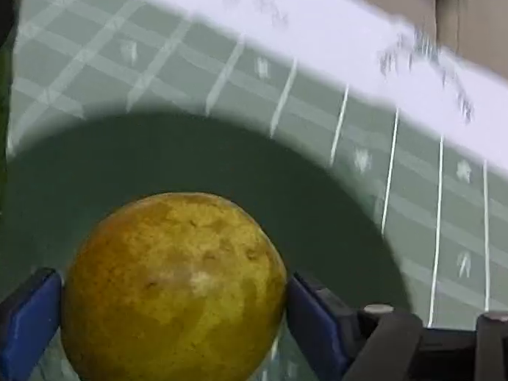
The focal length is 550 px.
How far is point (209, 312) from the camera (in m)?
0.116
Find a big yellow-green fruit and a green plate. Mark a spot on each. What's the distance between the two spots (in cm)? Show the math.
Big yellow-green fruit: at (173, 298), depth ≈ 11.6 cm
Green plate: at (71, 176), depth ≈ 25.0 cm
Difference across the image ≈ 5.2 cm
Depth difference = 25.0 - 11.6 = 13.4 cm
Straight-line distance = √(difference across the image² + depth difference²) = √(5.2² + 13.4²) = 14.4 cm
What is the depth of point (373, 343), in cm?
8.4
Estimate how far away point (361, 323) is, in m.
0.098
